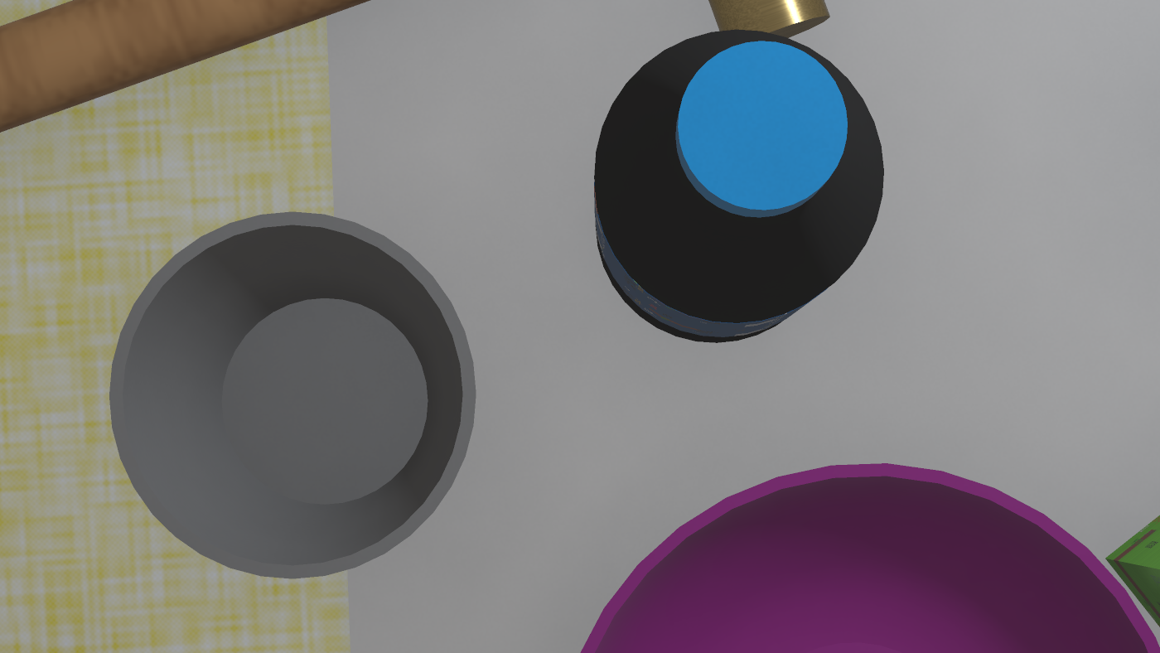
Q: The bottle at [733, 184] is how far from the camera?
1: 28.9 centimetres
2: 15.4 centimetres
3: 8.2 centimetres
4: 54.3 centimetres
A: 4
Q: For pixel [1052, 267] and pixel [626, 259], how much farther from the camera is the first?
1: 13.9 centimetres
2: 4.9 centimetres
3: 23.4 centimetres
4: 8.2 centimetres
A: 1
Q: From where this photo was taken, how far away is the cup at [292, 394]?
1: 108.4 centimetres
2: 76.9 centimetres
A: 2
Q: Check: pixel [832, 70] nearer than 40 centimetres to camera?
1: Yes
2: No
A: 2
